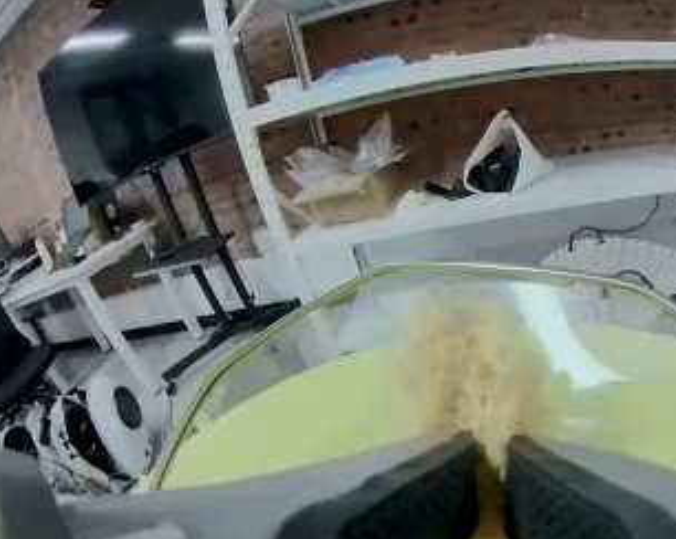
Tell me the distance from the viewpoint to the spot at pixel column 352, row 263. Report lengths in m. 1.82 meters
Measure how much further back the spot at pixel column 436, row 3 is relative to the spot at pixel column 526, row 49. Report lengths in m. 0.53 meters
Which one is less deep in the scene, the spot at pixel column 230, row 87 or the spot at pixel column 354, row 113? The spot at pixel column 230, row 87
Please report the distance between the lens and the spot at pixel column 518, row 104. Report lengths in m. 1.28 meters
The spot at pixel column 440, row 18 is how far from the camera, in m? 1.24 meters
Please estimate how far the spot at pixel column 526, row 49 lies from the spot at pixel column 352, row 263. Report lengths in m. 1.32 meters
